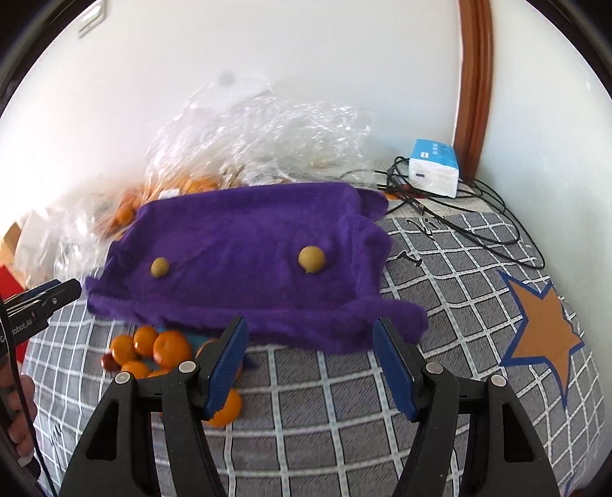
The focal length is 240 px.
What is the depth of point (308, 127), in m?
0.34
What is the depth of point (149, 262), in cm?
27.6
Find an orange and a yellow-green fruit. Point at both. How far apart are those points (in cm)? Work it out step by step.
Orange: at (171, 347), depth ≈ 17.2 cm
Yellow-green fruit: at (311, 257), depth ≈ 23.7 cm
Difference in the image plane ≈ 14.7 cm
Depth difference = 23.7 - 17.2 = 6.5 cm
Distance = √(difference in the image plane² + depth difference²) = √(14.7² + 6.5²) = 16.1 cm
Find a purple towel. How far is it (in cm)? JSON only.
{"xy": [232, 246], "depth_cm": 28.4}
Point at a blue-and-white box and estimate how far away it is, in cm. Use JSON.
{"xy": [432, 166], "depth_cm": 32.5}
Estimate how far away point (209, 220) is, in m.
0.33
